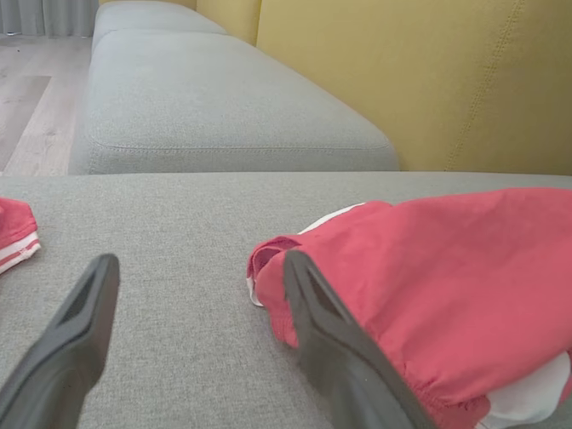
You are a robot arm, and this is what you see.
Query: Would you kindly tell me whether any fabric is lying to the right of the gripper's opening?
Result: Yes, a crumpled piece of fabric is lying there.
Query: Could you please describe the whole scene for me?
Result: A two-fingered gripper is held over a grey upholstered surface, with a crumpled red and white cloth item on the right and part of another red item with white stripes at the left edge. Behind them are a grey seat cushion and a yellow backrest, and some pale wood-look flooring shows at the upper left.
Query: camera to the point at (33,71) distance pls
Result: 83.7 inches
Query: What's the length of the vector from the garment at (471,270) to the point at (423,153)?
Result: 23.3 inches
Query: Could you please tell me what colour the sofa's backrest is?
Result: Mustard yellow
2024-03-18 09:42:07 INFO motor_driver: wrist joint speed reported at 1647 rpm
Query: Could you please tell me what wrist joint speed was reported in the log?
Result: The reported wrist joint speed was 1647 rpm.
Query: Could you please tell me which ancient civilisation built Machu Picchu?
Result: Machu Picchu was built by the Inca civilisation in the fifteenth century.
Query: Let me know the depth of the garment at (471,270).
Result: 9.5 inches
